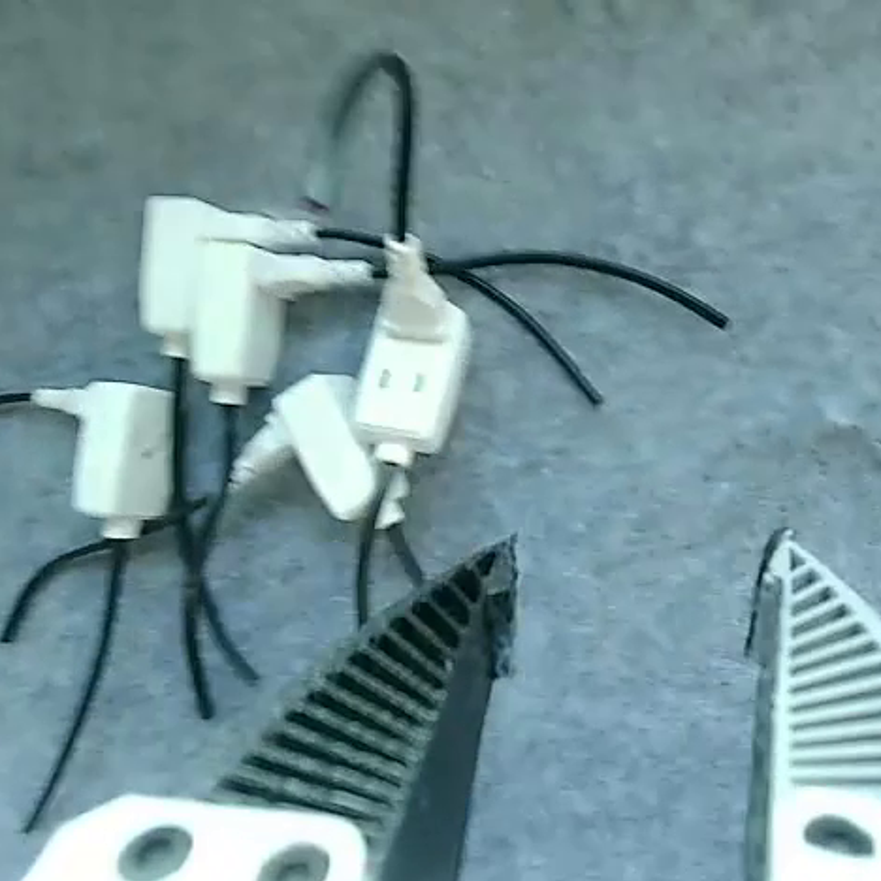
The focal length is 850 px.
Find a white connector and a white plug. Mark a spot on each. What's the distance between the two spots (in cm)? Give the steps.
White connector: pixel (243, 281), depth ≈ 29.9 cm
White plug: pixel (415, 366), depth ≈ 27.6 cm
Difference across the image ≈ 7.1 cm
Depth difference = 29.9 - 27.6 = 2.3 cm
Total distance = sqrt(difference across the image^2 + depth difference^2) = sqrt(7.1^2 + 2.3^2) = 7.5 cm
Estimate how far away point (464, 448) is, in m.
0.30
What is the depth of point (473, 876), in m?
0.29
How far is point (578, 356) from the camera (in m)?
0.30
